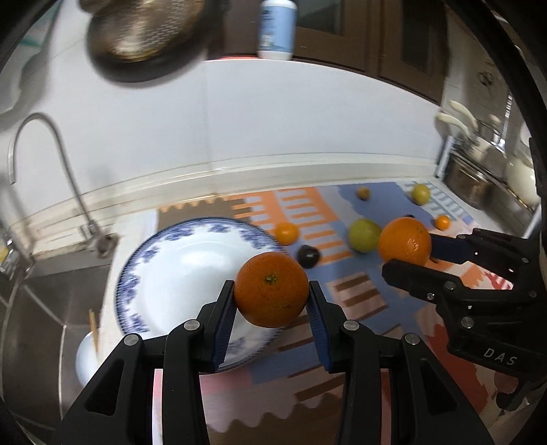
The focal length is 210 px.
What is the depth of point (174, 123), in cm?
28.6
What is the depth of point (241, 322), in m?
0.196
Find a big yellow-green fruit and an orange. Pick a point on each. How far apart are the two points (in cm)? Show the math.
Big yellow-green fruit: at (363, 235), depth ≈ 25.8 cm
Orange: at (270, 288), depth ≈ 9.8 cm
Offset across the image ≈ 12.4 cm
Depth offset = 25.8 - 9.8 = 16.0 cm
Straight-line distance = √(offset across the image² + depth offset²) = √(12.4² + 16.0²) = 20.2 cm
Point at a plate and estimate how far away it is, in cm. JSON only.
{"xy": [179, 271], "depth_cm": 24.3}
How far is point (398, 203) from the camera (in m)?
0.392
